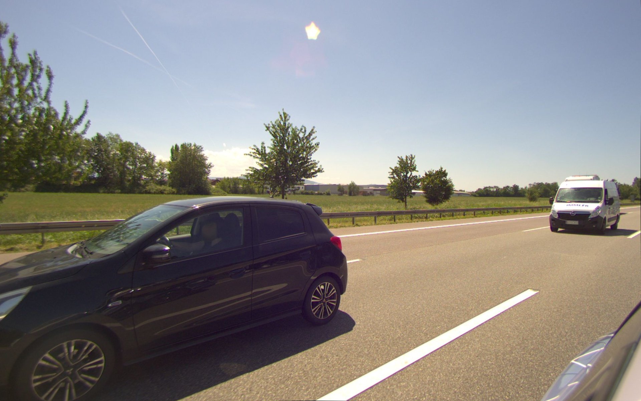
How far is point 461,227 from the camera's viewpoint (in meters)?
16.7

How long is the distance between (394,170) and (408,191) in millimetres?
2472

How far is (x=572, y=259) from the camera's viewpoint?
8.15 metres

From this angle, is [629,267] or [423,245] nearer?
[629,267]

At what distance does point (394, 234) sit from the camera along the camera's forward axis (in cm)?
1363

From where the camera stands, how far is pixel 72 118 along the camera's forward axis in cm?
1581

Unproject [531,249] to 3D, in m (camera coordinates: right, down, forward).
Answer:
(6.38, 1.49, 9.80)

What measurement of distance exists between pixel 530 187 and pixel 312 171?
175 feet

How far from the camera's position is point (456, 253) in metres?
8.97

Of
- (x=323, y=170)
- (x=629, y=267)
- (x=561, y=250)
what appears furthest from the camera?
(x=323, y=170)

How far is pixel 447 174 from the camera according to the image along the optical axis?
117 feet

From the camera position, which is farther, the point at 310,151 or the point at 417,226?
the point at 310,151

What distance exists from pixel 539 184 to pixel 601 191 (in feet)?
172

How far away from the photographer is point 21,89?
4.94 meters

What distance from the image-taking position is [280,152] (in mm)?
22144

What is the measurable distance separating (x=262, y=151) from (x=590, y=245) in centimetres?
1778

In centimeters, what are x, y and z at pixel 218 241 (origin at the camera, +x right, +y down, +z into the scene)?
(-134, 59, 457)

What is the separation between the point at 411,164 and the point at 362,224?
15213 mm

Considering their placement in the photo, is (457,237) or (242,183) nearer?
(457,237)

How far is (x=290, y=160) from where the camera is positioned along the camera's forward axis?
22.5m

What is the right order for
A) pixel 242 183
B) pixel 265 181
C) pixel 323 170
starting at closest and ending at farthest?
pixel 242 183
pixel 265 181
pixel 323 170

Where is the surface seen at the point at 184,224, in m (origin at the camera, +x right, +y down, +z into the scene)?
(-1.65, 0.33, 4.13)

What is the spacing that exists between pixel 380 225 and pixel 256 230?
15126 millimetres
